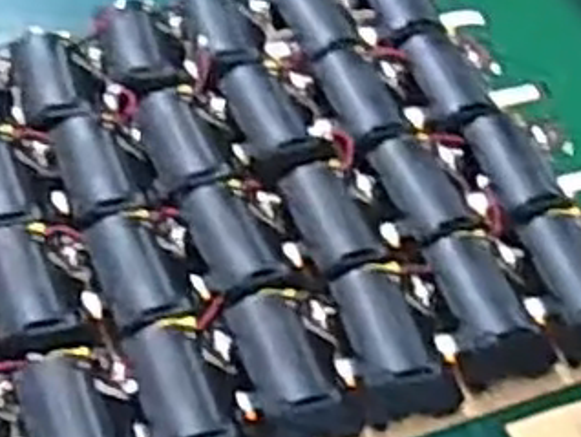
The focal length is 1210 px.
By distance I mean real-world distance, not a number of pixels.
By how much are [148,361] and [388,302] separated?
11.1 centimetres

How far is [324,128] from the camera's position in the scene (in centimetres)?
66.6

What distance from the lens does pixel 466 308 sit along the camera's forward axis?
55.5cm

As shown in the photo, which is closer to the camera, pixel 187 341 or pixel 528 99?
pixel 187 341

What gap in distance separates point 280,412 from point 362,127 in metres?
0.18

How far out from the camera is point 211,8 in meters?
0.69

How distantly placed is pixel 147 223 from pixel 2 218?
0.07 metres

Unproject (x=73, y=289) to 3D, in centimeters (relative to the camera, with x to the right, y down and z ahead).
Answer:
(-10.1, 3.3, 56.7)

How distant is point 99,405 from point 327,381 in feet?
0.32

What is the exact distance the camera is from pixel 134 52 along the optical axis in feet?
2.19

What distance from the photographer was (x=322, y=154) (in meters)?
0.62

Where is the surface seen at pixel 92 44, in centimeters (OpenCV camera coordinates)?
(-11.0, -9.6, 68.2)

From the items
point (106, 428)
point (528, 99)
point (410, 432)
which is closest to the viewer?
point (106, 428)

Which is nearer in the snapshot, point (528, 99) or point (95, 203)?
point (95, 203)

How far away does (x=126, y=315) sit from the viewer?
21.30 inches

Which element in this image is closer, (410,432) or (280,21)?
(410,432)

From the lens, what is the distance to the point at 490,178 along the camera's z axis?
1.997 feet

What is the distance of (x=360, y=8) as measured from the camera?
723 mm

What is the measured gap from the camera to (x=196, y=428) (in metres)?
0.50

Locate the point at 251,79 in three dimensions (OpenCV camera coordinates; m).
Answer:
(-0.021, -0.073, 0.643)

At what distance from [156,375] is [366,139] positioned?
178 millimetres

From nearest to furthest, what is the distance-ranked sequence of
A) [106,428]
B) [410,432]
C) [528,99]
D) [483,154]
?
[106,428] < [410,432] < [483,154] < [528,99]

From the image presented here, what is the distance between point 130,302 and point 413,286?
5.23 inches
